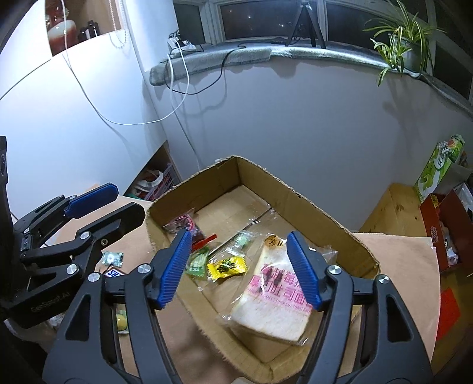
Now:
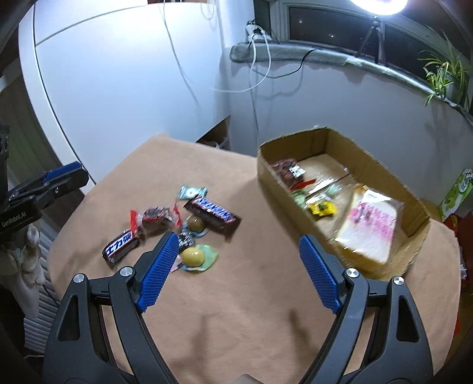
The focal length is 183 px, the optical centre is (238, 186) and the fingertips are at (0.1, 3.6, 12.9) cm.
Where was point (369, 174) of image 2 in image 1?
[292, 209]
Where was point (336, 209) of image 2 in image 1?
[246, 265]
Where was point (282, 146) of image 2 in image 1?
[176, 199]
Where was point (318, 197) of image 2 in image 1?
[224, 253]
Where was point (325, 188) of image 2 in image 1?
[232, 239]
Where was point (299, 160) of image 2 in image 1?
[207, 205]
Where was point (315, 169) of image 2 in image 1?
[225, 212]
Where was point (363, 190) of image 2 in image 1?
[274, 244]
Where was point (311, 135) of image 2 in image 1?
[214, 172]
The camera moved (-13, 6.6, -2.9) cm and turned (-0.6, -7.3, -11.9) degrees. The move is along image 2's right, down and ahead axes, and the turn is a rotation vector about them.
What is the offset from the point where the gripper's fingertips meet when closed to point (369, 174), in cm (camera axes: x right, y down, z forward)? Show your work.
In image 1: (292, 209)
Lens distortion: too large to triangulate
Depth ≈ 25.1 cm
Right of the camera ≈ 22.3 cm
Down from the camera ≈ -2.0 cm
Offset = (right, down, depth) - fingertips = (22.3, -2.0, 25.1) - (0.1, 3.6, 12.9) = (22.2, -5.6, 12.2) cm
Would the fingertips close on that exact spot? no
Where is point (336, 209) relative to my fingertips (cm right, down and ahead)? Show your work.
In image 1: (246, 265)
Lens distortion: too large to triangulate
Depth ≈ 24.7 cm
Right of the camera ≈ 15.0 cm
Down from the camera ≈ 3.5 cm
Offset = (right, down, depth) - fingertips = (15.0, 3.5, 24.7) - (0.1, 3.6, 12.9) = (14.9, -0.1, 11.8) cm
Would the fingertips close on that exact spot? no
